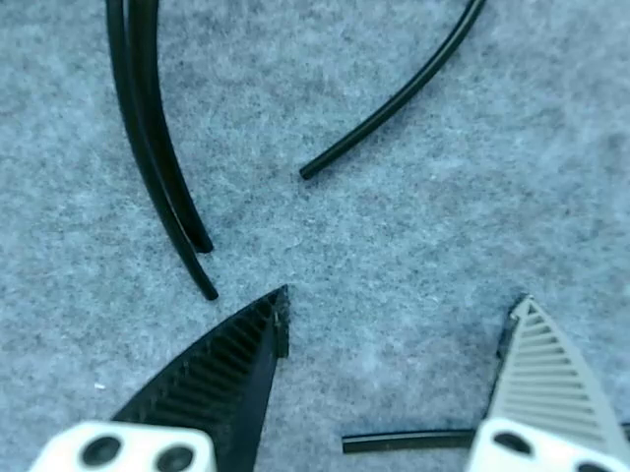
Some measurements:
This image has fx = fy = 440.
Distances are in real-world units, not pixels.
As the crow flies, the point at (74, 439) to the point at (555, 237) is 10.9 centimeters.
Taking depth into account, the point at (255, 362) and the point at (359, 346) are 3.4 centimeters apart.
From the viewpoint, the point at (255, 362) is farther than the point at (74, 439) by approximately 2.7 centimeters.
